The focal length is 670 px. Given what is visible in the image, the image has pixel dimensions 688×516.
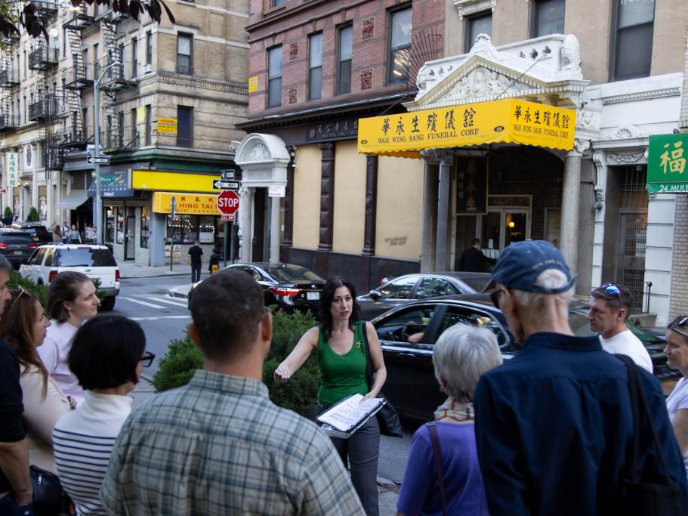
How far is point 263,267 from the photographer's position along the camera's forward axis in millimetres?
16911

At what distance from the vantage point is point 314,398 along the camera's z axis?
623 cm

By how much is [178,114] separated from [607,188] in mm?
24533

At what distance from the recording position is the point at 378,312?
11.9 meters

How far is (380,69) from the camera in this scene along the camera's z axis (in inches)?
847

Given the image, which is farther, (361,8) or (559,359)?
(361,8)

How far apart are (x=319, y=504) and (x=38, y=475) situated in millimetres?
2005

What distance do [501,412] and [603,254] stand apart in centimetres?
1447

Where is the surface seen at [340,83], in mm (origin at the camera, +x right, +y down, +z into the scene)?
(-104, -6042, 23377)

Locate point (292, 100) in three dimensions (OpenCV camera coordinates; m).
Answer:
(-1.94, -5.95, 25.58)

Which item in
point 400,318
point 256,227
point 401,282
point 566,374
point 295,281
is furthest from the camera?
point 256,227

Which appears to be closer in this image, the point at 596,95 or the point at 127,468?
the point at 127,468

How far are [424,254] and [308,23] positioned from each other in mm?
10470

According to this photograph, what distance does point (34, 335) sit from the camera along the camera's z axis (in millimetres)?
3645

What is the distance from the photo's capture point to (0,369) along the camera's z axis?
2868 millimetres

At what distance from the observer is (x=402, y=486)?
2728 millimetres

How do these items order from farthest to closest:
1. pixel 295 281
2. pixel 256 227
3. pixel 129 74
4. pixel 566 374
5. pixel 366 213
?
1. pixel 129 74
2. pixel 256 227
3. pixel 366 213
4. pixel 295 281
5. pixel 566 374

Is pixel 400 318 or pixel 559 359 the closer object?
pixel 559 359

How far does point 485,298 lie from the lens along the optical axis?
7.97m

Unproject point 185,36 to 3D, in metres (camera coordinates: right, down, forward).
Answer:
(-7.98, -11.14, 34.05)

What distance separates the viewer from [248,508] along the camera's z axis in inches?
75.8

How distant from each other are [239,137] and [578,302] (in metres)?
30.3

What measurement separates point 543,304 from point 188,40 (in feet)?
114
